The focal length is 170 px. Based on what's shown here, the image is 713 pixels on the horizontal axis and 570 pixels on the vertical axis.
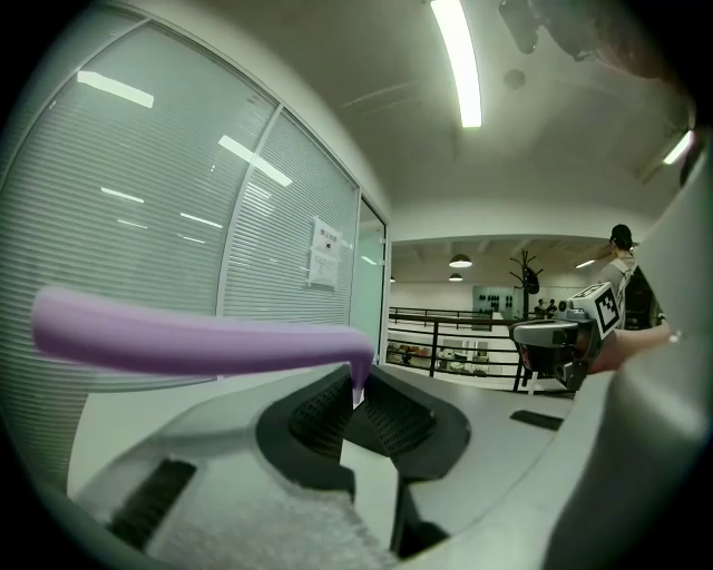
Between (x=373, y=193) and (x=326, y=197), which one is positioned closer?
(x=326, y=197)

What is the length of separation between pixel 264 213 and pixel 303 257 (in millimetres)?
370

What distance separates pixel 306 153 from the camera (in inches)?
40.43

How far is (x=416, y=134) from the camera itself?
1.853m

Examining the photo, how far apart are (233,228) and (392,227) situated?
239.7 centimetres

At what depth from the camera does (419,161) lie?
2.367 m

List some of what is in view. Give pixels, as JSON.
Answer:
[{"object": "purple straw", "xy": [201, 341]}]

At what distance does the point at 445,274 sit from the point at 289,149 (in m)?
5.046

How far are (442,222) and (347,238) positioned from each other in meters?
1.653

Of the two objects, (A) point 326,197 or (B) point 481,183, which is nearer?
(A) point 326,197

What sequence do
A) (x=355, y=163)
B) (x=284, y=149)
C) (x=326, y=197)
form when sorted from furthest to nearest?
1. (x=355, y=163)
2. (x=326, y=197)
3. (x=284, y=149)

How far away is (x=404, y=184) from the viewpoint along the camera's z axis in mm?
2640

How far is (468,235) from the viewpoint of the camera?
81.34 inches

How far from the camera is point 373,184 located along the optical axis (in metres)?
2.013

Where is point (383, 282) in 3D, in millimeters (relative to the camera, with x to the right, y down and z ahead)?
(408, -17, 2462)

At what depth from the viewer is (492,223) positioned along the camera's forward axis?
190.5 cm

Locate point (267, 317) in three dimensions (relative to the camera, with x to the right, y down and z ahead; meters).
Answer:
(-0.475, 0.186, 0.836)

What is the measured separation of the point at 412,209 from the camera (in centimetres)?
252.6
